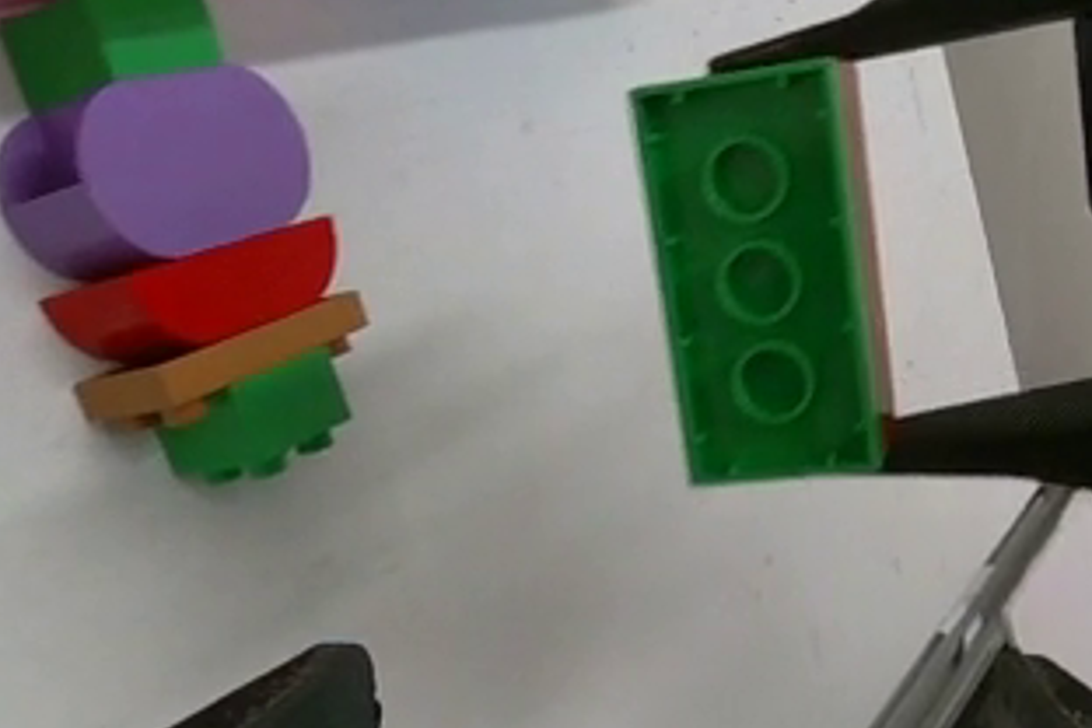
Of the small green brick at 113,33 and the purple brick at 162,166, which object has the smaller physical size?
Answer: The small green brick
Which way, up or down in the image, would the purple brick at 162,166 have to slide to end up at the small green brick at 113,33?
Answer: Up
